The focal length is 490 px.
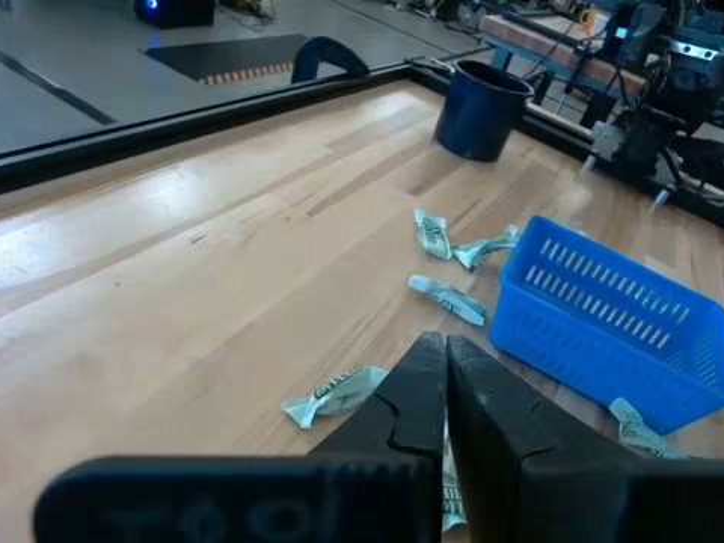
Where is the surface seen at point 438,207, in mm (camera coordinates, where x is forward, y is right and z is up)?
(453, 72, 60)

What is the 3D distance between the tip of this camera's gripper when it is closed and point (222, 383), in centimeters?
17.3

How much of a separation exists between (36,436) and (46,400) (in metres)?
0.018

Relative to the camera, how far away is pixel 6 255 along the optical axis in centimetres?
28.8

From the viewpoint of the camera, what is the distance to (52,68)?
2531 mm

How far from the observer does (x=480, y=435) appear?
0.074m

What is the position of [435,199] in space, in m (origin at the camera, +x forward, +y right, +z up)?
(0.464, 0.071, 0.068)

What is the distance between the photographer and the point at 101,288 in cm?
28.3

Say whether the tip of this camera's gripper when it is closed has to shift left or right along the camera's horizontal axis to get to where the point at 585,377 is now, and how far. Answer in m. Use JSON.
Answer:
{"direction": "right", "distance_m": 0.123}

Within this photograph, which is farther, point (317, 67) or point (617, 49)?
point (317, 67)

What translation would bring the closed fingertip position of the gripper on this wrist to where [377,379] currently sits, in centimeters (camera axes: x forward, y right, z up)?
(15.7, -1.1, -3.8)

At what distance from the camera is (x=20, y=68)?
2443mm

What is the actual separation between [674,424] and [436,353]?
273 mm

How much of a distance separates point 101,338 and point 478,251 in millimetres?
271

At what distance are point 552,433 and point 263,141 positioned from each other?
44.2 cm

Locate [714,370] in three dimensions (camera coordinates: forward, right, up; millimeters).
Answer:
(291, 225, -63)

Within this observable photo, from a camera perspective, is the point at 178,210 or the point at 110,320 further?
the point at 178,210

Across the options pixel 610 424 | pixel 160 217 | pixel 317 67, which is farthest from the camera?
pixel 317 67

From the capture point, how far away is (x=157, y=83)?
8.805 feet

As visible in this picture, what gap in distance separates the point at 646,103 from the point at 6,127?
2.284 meters

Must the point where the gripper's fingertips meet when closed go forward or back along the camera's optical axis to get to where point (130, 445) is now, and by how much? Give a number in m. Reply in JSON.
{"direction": "forward", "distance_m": 0.111}

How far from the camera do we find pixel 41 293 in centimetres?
27.3

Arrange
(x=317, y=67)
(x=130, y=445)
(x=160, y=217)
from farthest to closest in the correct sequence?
1. (x=317, y=67)
2. (x=160, y=217)
3. (x=130, y=445)

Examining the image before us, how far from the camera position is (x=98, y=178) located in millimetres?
362

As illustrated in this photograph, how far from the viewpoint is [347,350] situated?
28.5cm

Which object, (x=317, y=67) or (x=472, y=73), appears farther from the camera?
(x=317, y=67)

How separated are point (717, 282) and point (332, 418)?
50.5 cm
